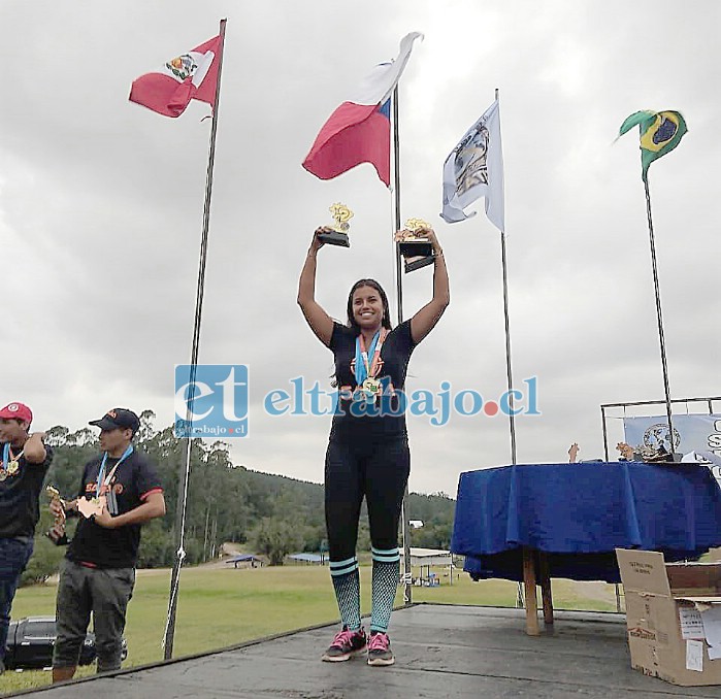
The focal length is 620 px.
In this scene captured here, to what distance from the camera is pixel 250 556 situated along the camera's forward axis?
540cm

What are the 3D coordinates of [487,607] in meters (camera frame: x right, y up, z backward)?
(0.68, -1.38, -3.32)

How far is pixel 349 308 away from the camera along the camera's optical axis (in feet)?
7.10

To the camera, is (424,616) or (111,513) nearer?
(111,513)

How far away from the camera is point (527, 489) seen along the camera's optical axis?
238 centimetres

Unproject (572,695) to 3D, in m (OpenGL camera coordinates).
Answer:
(0.49, -0.80, -1.45)

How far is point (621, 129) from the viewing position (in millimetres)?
4879

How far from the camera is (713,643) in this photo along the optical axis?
160 centimetres

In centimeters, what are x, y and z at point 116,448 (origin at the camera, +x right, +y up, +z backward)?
(-90, -36, -228)

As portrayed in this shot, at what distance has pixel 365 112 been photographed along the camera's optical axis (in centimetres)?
377

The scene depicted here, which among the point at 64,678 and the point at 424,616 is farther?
the point at 424,616

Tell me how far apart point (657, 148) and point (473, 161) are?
55.2 inches

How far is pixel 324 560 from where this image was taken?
2203 mm

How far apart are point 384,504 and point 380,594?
282 mm

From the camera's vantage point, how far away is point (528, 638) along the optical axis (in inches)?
92.5

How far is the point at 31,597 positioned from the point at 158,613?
69cm

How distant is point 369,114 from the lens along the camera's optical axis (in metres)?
3.80

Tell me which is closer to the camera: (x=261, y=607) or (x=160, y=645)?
(x=160, y=645)

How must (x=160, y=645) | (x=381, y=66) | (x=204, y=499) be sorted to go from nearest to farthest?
(x=160, y=645), (x=381, y=66), (x=204, y=499)

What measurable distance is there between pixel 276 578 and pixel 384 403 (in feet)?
12.9

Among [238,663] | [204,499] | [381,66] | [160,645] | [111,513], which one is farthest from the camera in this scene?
[204,499]

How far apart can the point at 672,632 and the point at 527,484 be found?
81 cm

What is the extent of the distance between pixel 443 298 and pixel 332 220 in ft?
1.65
